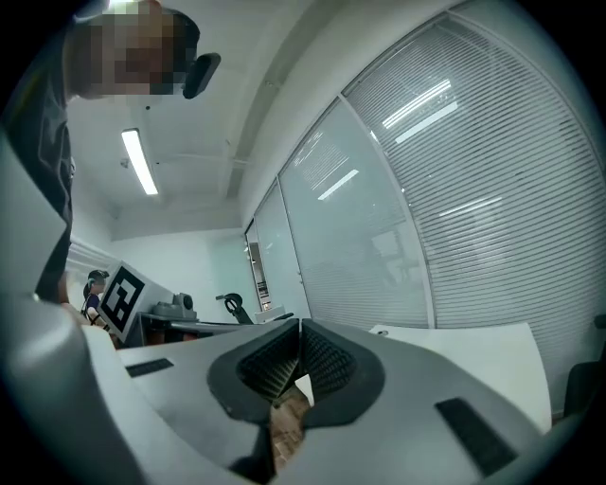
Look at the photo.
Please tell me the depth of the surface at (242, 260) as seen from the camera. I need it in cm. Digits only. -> 300.8
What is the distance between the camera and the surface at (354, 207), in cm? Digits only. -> 87.1
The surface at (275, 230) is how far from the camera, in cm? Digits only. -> 182.4
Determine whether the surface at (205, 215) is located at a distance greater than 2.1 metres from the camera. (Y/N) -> Y
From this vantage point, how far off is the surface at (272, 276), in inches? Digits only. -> 80.5
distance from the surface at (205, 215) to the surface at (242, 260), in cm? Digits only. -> 133.9
